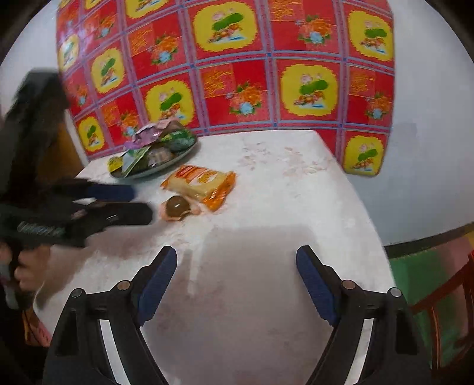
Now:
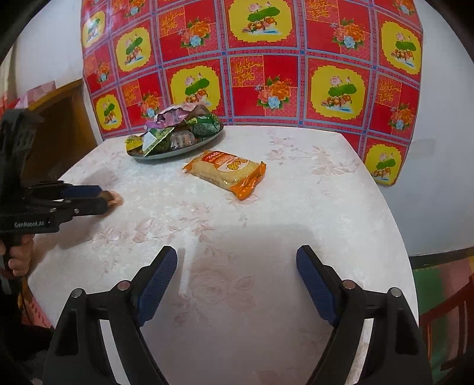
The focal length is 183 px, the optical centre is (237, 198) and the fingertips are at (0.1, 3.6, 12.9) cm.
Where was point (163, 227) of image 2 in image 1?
[144, 244]
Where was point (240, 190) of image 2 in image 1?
[211, 202]
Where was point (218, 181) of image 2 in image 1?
[191, 195]
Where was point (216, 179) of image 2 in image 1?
[189, 194]
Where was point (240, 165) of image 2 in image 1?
[209, 177]
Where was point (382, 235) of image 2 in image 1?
[354, 233]
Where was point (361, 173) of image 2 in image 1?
[332, 170]
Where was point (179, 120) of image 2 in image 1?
[154, 138]
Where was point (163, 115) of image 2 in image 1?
[139, 134]
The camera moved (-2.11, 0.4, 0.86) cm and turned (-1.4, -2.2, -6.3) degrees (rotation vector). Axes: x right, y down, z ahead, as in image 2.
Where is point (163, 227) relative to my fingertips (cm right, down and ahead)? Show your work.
Same point in image 1: (144, 244)
Lens distortion: too large to triangulate
Depth by eye ≈ 15.2 cm
Right of the camera ≈ -6.7 cm
Down from the camera ≈ 2.6 cm
From the fingertips = (right, down, depth) - fingertips = (-6.7, 2.6, 15.2) - (0.1, 3.6, 12.9) = (-6.8, -1.0, 2.3) cm
Would closing now pinch that exact spot? no
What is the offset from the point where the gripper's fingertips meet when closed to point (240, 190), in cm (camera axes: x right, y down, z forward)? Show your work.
Same point in image 1: (211, 202)
Lens distortion: small
With the camera's turn undone = (211, 202) rotated by (1.4, 2.2, 6.3) degrees = (218, 195)
Parallax in x = 218 - 240 = -22 px
Pixels from centre = 218 - 237 = -19 px
Depth = (focal length * move right - pixels from centre * move ahead) / parallax = (183 * (-2.11) - (-19) * 0.86) / (-22) = (-386.13 - (-16.34)) / (-22) = -369.79 / (-22) = 16.8 cm
Right of the camera = (x - centre x) * depth / focal length = (240 - 237) * 16.8 / 183 = 0.3 cm
Down from the camera = (y - centre y) * depth / focal length = (190 - 198) * 16.8 / 183 = -0.7 cm
From the fingertips = (right, down, depth) - fingertips = (0.3, -0.7, 16.8) - (0.1, 3.6, 12.9) = (0.2, -4.3, 3.9) cm
Would closing now pinch that exact spot? no
